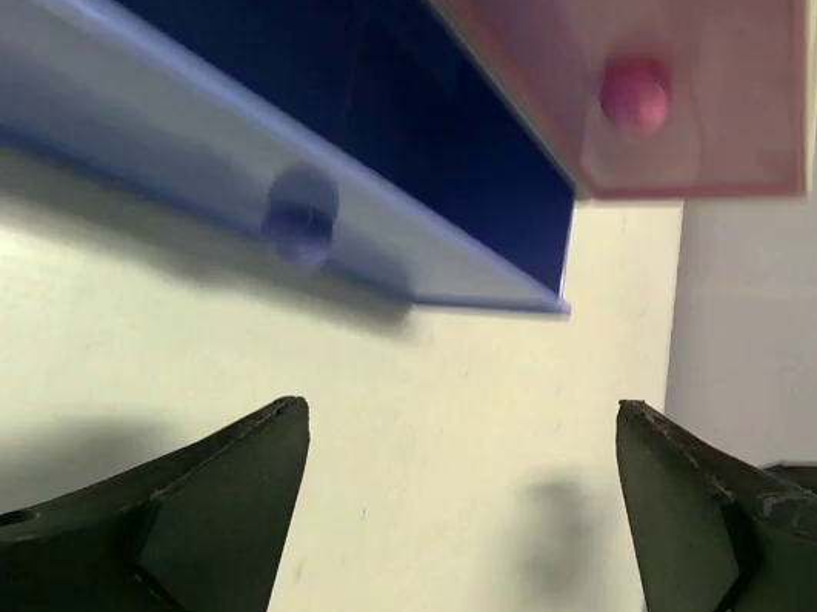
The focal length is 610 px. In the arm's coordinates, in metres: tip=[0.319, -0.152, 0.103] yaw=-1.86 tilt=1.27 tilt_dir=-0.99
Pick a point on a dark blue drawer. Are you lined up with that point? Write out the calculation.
Dark blue drawer: at (302, 108)
Where the gripper would land if lowered straight down: (207, 388)
Error right in the image ≈ 0.038 m
Error up in the image ≈ 0.097 m
Image right, in the arm's axes = (cos(yaw), sin(yaw)) = (cos(-1.86), sin(-1.86)) = (-0.285, -0.958)
Image up, in the arm's axes = (-sin(yaw), cos(yaw)) = (0.958, -0.285)
Move = error right × image right + error up × image up = 0.038 × (-0.285, -0.958) + 0.097 × (0.958, -0.285) = (0.082, -0.064) m
Target = tip + move = (0.319, -0.152) + (0.082, -0.064) = (0.401, -0.216) m
Length of the move = √(0.082² + (-0.064)²) = 0.104 m
Lined up (within 0.02 m)? 0.104 ≥ 0.02, so no
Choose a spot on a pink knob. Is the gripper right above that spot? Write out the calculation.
Pink knob: at (634, 83)
Where the gripper would land if lowered straight down: (207, 388)
Error right in the image ≈ 0.033 m
Error up in the image ≈ 0.085 m
Image right, in the arm's axes = (cos(yaw), sin(yaw)) = (cos(-1.86), sin(-1.86)) = (-0.285, -0.958)
Image up, in the arm's axes = (-sin(yaw), cos(yaw)) = (0.958, -0.285)
Move = error right × image right + error up × image up = 0.033 × (-0.285, -0.958) + 0.085 × (0.958, -0.285) = (0.072, -0.056) m
Target = tip + move = (0.319, -0.152) + (0.072, -0.056) = (0.391, -0.208) m
Length of the move = √(0.072² + (-0.056)²) = 0.091 m
Lined up (within 0.02 m)? 0.091 ≥ 0.02, so no
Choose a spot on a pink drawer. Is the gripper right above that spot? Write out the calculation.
Pink drawer: at (713, 39)
Where the gripper would land if lowered straight down: (207, 388)
Error right in the image ≈ 0.027 m
Error up in the image ≈ 0.091 m
Image right, in the arm's axes = (cos(yaw), sin(yaw)) = (cos(-1.86), sin(-1.86)) = (-0.285, -0.958)
Image up, in the arm's axes = (-sin(yaw), cos(yaw)) = (0.958, -0.285)
Move = error right × image right + error up × image up = 0.027 × (-0.285, -0.958) + 0.091 × (0.958, -0.285) = (0.079, -0.052) m
Target = tip + move = (0.319, -0.152) + (0.079, -0.052) = (0.398, -0.204) m
Length of the move = √(0.079² + (-0.052)²) = 0.095 m
Lined up (within 0.02 m)? 0.095 ≥ 0.02, so no
